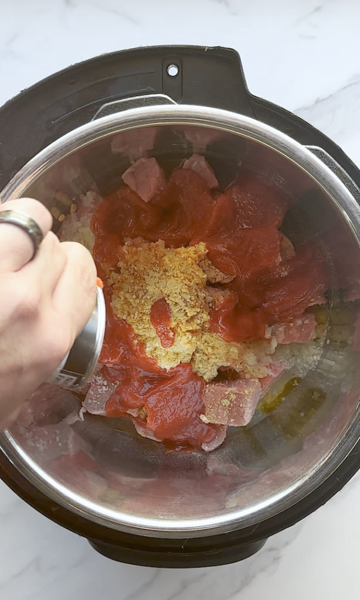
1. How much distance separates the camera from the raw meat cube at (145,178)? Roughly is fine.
551 millimetres
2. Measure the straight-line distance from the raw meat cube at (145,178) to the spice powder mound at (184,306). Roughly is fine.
99 millimetres
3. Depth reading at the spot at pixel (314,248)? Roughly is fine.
560 millimetres
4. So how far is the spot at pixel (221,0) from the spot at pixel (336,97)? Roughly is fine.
119 millimetres
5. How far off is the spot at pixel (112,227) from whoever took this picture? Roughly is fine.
570 millimetres
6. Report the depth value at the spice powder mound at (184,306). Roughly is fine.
568 millimetres
